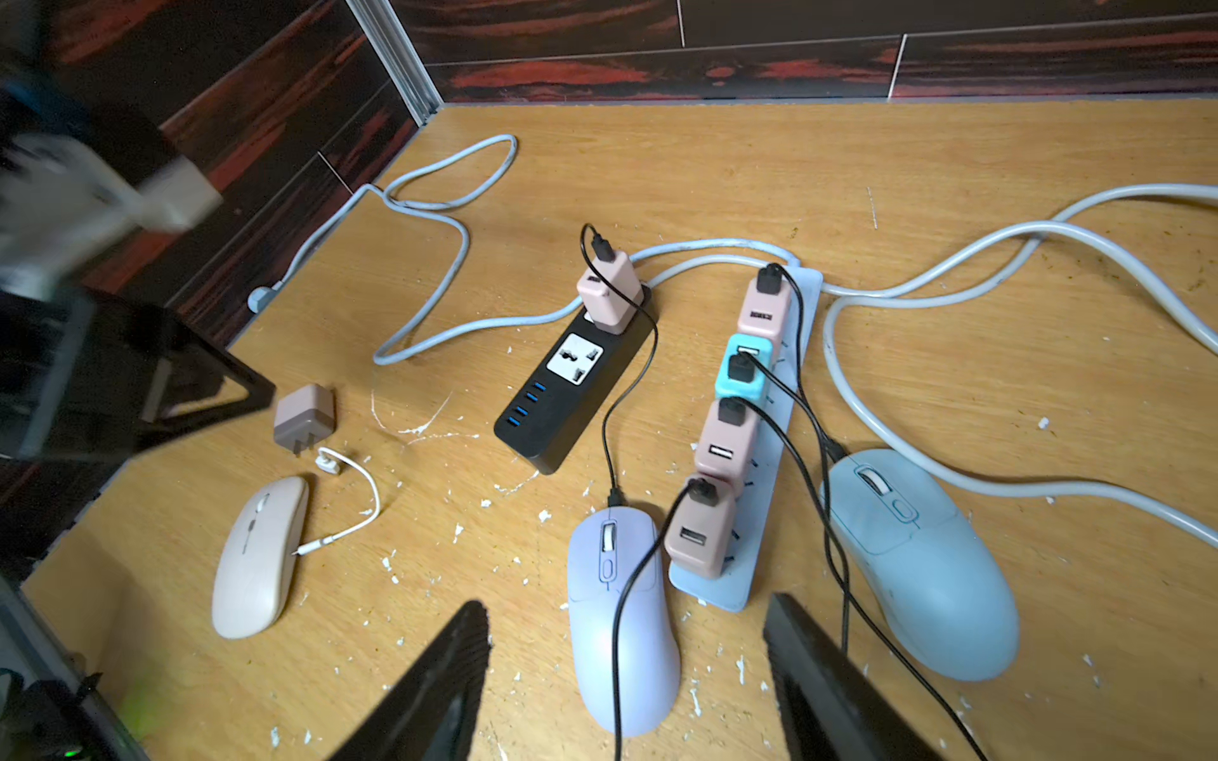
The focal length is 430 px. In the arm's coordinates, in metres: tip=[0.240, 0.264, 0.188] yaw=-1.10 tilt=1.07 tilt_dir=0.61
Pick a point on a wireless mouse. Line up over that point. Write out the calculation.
Wireless mouse: at (260, 557)
Spot straight below the gripper: (705, 658)
Gap right in the image ≈ -0.320 m
Gap up in the image ≈ 0.059 m
Image right, in the arm's axes = (cos(yaw), sin(yaw)) = (cos(-1.10), sin(-1.10)) = (0.454, -0.891)
Image up, in the arm's axes = (-sin(yaw), cos(yaw)) = (0.891, 0.454)
Move = gap right * image right + gap up * image up = -0.320 * (0.454, -0.891) + 0.059 * (0.891, 0.454) = (-0.093, 0.312) m
Target = tip + move = (0.240, 0.264) + (-0.093, 0.312) = (0.147, 0.576) m
Length of the move = sqrt((-0.093)^2 + 0.312^2) = 0.326 m
Lined up before the move (within 0.02 m)? 0.326 >= 0.02, so no
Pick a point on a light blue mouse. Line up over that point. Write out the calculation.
Light blue mouse: at (923, 560)
Spot straight below the gripper: (705, 658)
Gap right in the image ≈ 0.112 m
Gap up in the image ≈ 0.037 m
Image right, in the arm's axes = (cos(yaw), sin(yaw)) = (cos(-1.10), sin(-1.10)) = (0.454, -0.891)
Image up, in the arm's axes = (-sin(yaw), cos(yaw)) = (0.891, 0.454)
Move = gap right * image right + gap up * image up = 0.112 * (0.454, -0.891) + 0.037 * (0.891, 0.454) = (0.084, -0.083) m
Target = tip + move = (0.240, 0.264) + (0.084, -0.083) = (0.324, 0.181) m
Length of the move = sqrt(0.084^2 + (-0.083)^2) = 0.118 m
Lined up before the move (within 0.02 m)? 0.118 >= 0.02, so no
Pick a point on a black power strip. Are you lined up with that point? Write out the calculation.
Black power strip: at (534, 448)
Spot straight below the gripper: (705, 658)
Gap right in the image ≈ -0.102 m
Gap up in the image ≈ 0.116 m
Image right, in the arm's axes = (cos(yaw), sin(yaw)) = (cos(-1.10), sin(-1.10)) = (0.454, -0.891)
Image up, in the arm's axes = (-sin(yaw), cos(yaw)) = (0.891, 0.454)
Move = gap right * image right + gap up * image up = -0.102 * (0.454, -0.891) + 0.116 * (0.891, 0.454) = (0.057, 0.144) m
Target = tip + move = (0.240, 0.264) + (0.057, 0.144) = (0.297, 0.408) m
Length of the move = sqrt(0.057^2 + 0.144^2) = 0.155 m
Lined up (within 0.02 m)? 0.155 >= 0.02, so no
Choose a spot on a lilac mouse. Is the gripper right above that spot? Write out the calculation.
Lilac mouse: at (623, 658)
Spot straight below the gripper: (705, 658)
Gap right in the image ≈ -0.040 m
Gap up in the image ≈ -0.001 m
Image right, in the arm's axes = (cos(yaw), sin(yaw)) = (cos(-1.10), sin(-1.10)) = (0.454, -0.891)
Image up, in the arm's axes = (-sin(yaw), cos(yaw)) = (0.891, 0.454)
Move = gap right * image right + gap up * image up = -0.040 * (0.454, -0.891) + (-0.001) * (0.891, 0.454) = (-0.019, 0.035) m
Target = tip + move = (0.240, 0.264) + (-0.019, 0.035) = (0.221, 0.299) m
Length of the move = sqrt((-0.019)^2 + 0.035^2) = 0.040 m
Lined up (within 0.02 m)? 0.040 >= 0.02, so no
